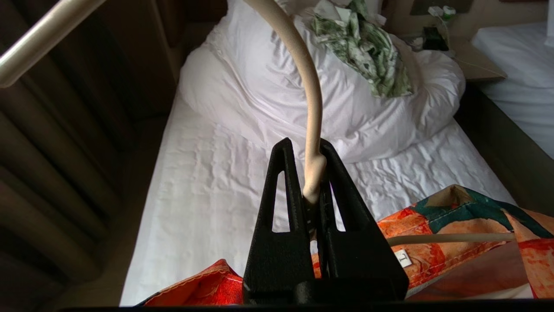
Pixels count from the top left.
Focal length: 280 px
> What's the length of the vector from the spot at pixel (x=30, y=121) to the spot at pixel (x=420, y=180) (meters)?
about 1.541 m
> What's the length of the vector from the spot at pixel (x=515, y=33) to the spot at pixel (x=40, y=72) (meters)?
about 2.588 m
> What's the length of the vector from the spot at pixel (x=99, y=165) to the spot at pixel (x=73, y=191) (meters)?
about 0.214 m
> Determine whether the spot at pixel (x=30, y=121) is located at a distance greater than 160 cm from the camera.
no
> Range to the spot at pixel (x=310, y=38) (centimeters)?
about 85.9 cm
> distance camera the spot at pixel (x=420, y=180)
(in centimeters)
about 92.7 cm
